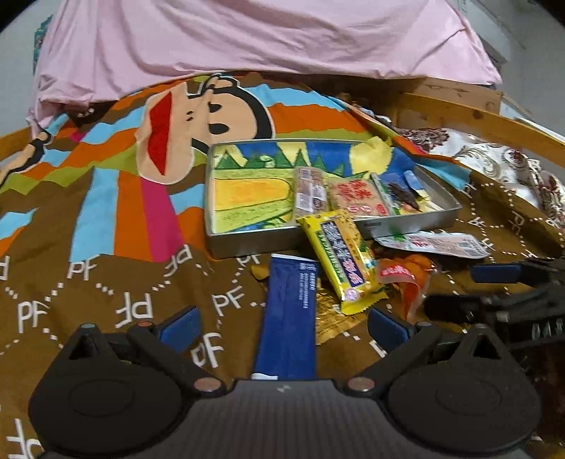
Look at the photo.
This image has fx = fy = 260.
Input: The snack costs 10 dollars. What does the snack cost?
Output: 10 dollars.
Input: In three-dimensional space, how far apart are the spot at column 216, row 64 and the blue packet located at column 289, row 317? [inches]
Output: about 26.1 inches
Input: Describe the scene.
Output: Several packets lie on and in front of a painted tray on a brown, patterned cloth with colourful stripes and cartoon figures. A pink sheet hangs over the wooden furniture behind. Black gripper parts with blue accents fill the bottom of the view.
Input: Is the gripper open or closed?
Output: The gripper looks open.
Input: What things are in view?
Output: Packets, a painted tray, patterned cloth, a pink sheet, wooden furniture and gripper parts.
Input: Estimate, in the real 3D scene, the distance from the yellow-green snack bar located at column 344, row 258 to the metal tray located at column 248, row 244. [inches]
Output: about 4.0 inches
